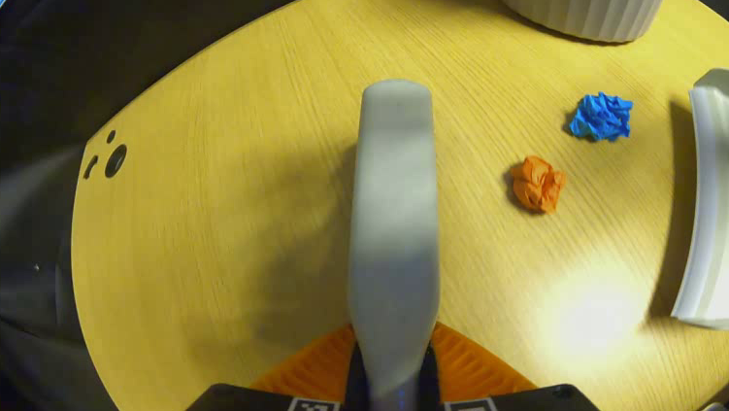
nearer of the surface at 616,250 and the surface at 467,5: The surface at 616,250.
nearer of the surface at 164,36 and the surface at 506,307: The surface at 506,307.
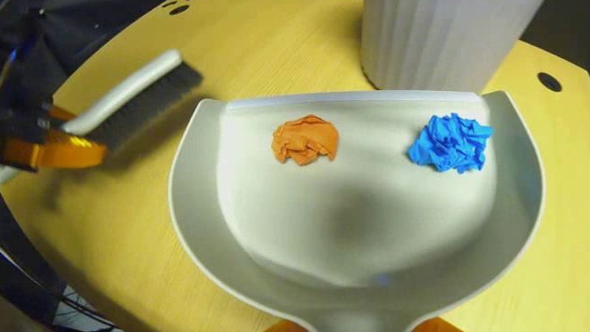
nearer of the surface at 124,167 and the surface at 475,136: The surface at 475,136.
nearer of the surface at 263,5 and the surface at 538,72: The surface at 538,72.
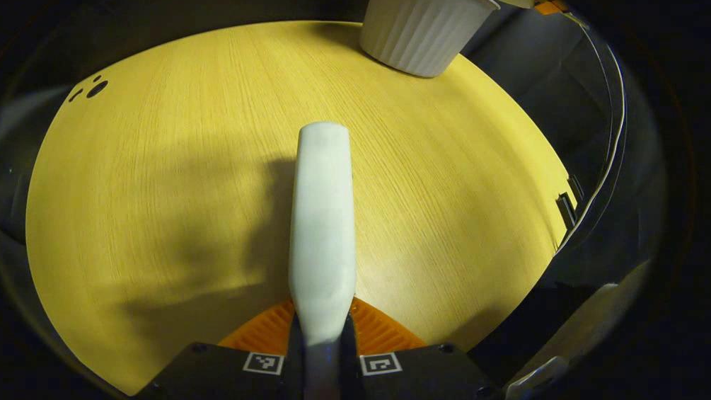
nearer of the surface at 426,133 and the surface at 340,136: The surface at 340,136.
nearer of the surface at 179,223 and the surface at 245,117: The surface at 179,223.
